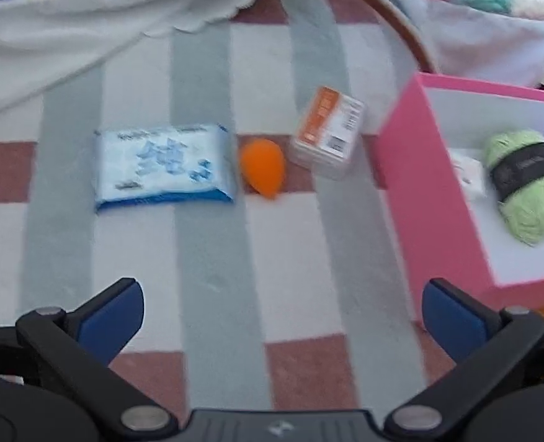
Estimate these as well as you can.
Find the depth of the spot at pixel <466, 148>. 49.8 cm.
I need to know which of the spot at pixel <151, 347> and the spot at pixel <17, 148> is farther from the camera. The spot at pixel <17, 148>.
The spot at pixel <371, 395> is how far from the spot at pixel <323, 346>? 5.8 cm.
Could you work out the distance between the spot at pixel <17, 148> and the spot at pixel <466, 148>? 48.5 cm.
